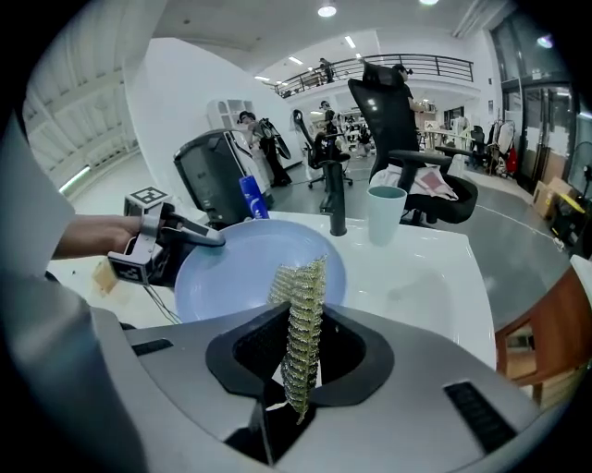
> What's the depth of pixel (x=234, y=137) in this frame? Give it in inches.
around 45 in
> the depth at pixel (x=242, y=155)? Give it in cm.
around 126 cm
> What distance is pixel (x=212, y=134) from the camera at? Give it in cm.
around 92 cm
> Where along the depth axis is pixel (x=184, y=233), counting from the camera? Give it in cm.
around 18 cm
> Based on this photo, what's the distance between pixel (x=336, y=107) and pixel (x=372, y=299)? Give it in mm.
around 5373 mm
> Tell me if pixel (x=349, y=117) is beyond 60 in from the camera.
yes
